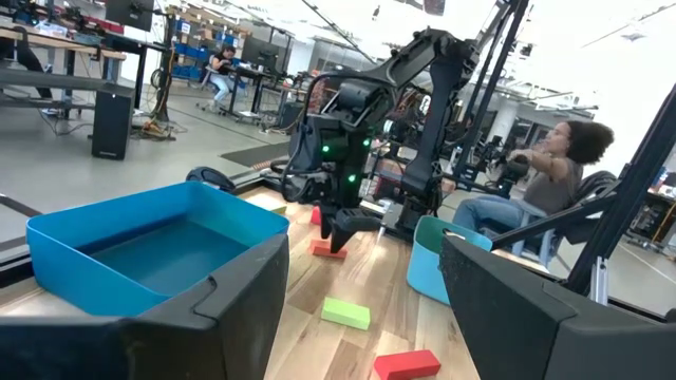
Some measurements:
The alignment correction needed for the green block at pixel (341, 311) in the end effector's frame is 0.4 inches to the left and 9.2 inches down.
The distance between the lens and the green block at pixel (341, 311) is 17.0 inches.
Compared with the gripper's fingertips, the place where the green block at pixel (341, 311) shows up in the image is lower.
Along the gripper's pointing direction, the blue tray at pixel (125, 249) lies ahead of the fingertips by 11.4 inches.
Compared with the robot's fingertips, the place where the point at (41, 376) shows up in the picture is lower.
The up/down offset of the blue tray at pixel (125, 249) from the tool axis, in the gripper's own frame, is 6.4 inches down.
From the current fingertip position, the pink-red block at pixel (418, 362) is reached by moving 3.0 inches to the right, 10.0 inches down and 7.8 inches forward.
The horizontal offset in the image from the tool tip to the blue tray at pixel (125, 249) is 11.4 inches to the left.
